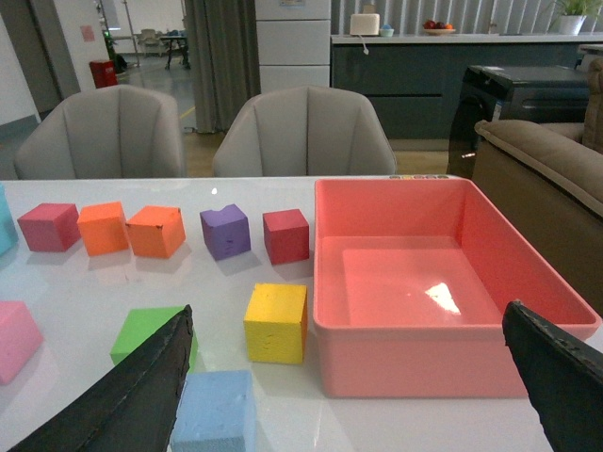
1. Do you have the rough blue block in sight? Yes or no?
Yes
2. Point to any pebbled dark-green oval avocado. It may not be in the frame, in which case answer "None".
None
